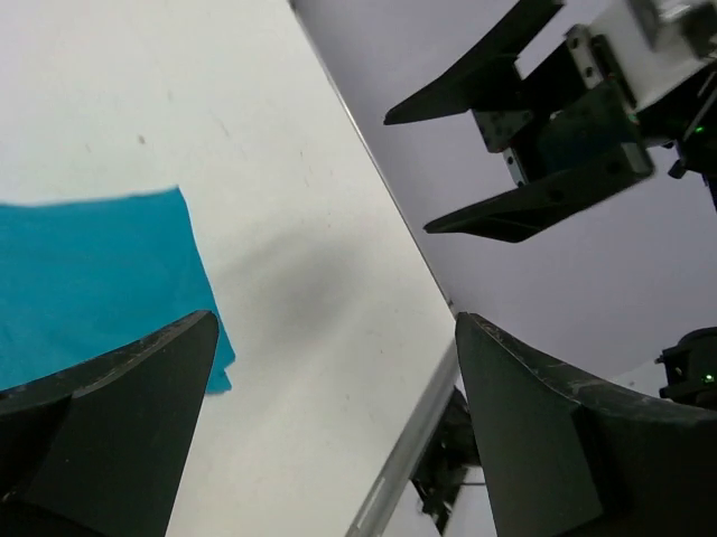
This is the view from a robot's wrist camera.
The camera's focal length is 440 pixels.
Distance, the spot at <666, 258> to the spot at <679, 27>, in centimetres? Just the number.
59.4
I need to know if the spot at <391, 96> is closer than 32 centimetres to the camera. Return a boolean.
False
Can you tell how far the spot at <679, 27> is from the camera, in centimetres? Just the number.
20.7
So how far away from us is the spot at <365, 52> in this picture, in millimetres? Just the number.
757
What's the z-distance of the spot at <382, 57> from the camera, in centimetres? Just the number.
74.8
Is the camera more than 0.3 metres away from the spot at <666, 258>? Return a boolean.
True
